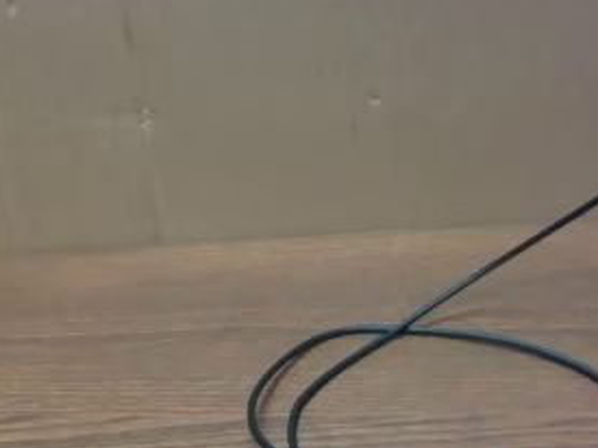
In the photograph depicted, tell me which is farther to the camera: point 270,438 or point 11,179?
point 11,179

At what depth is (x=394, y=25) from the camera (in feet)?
1.899

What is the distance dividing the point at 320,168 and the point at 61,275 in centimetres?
24.4

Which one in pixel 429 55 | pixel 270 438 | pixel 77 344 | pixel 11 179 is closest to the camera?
pixel 270 438

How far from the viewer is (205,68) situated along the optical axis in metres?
0.593

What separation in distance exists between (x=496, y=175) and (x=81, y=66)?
14.12 inches

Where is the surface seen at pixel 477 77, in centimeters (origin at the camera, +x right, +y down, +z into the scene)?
(13.4, -11.3, 59.2)

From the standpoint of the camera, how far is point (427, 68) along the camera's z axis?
0.590 metres

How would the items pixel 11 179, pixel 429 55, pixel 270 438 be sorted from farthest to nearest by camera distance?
pixel 11 179, pixel 429 55, pixel 270 438

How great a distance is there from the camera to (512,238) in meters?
0.606

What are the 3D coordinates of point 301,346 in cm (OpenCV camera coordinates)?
(0.0, 8.1, 46.9)

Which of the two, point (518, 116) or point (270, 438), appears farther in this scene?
point (518, 116)

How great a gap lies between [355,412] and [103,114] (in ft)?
1.153

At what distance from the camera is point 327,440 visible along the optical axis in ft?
1.262

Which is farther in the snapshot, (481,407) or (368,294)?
(368,294)

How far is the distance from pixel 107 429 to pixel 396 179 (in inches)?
13.19

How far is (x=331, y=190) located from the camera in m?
0.628

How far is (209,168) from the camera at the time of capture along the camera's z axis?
624 millimetres

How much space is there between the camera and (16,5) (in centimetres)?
57.6

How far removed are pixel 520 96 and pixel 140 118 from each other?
12.08 inches

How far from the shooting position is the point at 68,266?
62.0 centimetres

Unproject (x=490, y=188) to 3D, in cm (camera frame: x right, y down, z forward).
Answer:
(15.3, -2.8, 62.4)

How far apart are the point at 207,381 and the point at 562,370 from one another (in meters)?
0.207
